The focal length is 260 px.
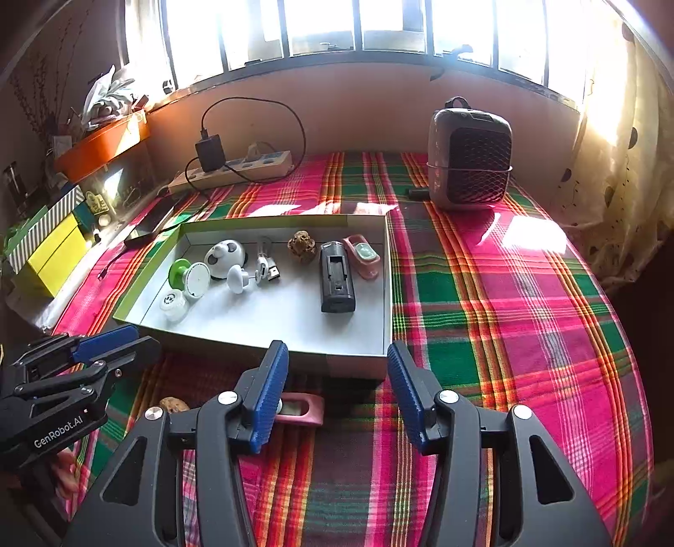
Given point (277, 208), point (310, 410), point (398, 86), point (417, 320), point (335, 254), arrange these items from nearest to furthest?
point (310, 410)
point (417, 320)
point (335, 254)
point (277, 208)
point (398, 86)

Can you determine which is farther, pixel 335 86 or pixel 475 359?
pixel 335 86

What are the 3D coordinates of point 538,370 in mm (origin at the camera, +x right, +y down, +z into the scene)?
(159, 69, 148)

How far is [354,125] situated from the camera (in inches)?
17.67

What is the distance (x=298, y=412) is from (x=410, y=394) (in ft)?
0.269

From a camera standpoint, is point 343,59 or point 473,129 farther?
point 343,59

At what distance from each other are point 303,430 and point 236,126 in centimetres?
56.5

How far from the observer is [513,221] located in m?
0.287

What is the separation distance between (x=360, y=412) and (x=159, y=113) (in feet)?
2.310

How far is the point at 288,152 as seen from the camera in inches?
17.33

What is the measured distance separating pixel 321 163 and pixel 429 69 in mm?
289

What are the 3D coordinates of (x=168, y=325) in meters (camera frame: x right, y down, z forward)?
(-0.157, 0.041, 0.207)

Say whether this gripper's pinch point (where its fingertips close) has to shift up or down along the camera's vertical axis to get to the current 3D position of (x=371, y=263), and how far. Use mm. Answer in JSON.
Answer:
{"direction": "up", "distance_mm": 52}

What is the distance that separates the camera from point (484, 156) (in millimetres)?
240

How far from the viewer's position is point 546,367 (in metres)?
0.147

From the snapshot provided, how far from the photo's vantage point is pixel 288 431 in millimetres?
144

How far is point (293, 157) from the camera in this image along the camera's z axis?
18.81 inches

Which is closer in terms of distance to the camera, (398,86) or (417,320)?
(417,320)

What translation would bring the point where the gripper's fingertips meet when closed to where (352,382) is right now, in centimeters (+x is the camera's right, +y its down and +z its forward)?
(1.1, 3.1, 3.5)

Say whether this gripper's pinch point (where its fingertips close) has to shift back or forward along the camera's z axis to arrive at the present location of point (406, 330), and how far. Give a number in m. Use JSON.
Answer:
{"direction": "forward", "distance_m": 0.060}

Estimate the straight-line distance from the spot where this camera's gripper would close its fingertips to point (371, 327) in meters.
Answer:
0.069

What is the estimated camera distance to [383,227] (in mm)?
243

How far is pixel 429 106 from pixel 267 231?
1.332ft

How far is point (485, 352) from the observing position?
16.8cm

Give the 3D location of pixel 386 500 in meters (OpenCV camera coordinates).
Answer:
(0.029, 0.126, 0.108)

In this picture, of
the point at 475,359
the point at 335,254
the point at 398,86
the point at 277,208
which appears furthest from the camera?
the point at 398,86
